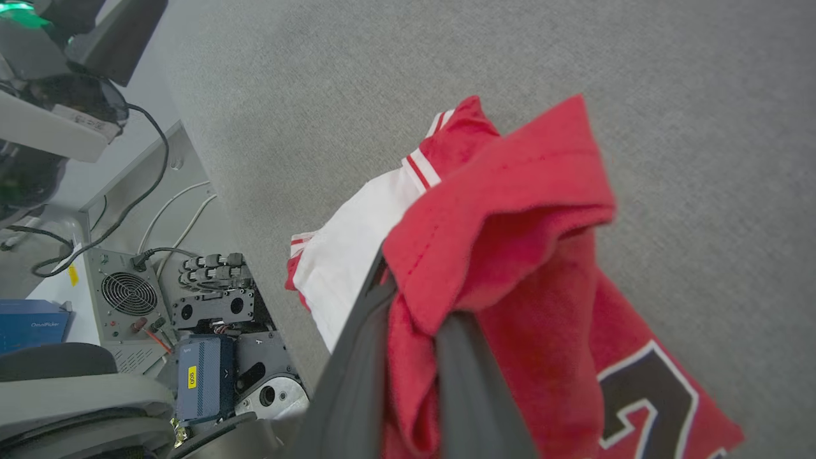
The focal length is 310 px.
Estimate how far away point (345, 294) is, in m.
0.198
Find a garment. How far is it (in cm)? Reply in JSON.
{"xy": [333, 252], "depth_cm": 21.1}
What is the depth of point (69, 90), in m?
0.155
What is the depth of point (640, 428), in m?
0.140
